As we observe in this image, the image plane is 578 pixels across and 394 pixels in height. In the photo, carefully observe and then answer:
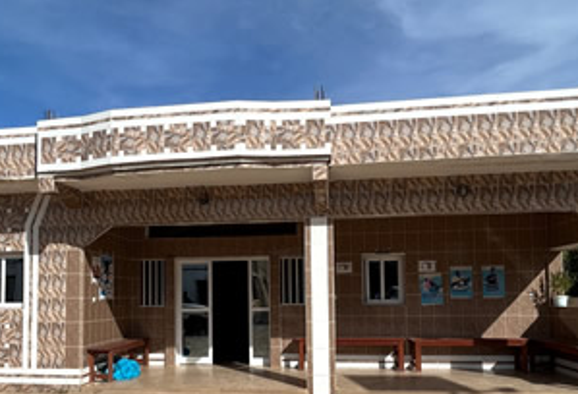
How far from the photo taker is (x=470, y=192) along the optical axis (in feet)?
28.5

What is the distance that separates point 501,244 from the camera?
11.1 m

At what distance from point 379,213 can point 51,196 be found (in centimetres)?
516

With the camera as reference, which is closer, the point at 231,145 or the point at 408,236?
the point at 231,145

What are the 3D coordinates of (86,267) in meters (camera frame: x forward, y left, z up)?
(9.28, 3.31, -1.15)

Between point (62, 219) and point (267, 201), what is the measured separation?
335 cm

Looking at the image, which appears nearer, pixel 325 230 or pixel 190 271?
pixel 325 230

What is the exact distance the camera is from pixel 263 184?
29.1 ft

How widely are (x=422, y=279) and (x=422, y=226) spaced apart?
0.97 metres

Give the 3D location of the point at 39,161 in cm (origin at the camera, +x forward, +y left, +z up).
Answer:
(869, 378, 54)

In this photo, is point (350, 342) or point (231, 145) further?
point (350, 342)

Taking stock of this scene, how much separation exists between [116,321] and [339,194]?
4.96 metres

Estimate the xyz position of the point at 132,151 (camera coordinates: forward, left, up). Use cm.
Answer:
(815, 220, 63)

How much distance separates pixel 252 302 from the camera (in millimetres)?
11160

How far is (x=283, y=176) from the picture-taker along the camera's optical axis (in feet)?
27.9

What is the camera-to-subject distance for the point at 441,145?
8.13 metres

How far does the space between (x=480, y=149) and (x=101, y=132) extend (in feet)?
17.1

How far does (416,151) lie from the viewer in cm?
814

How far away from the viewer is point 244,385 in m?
9.07

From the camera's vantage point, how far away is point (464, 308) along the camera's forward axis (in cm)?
1090

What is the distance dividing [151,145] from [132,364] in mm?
4158
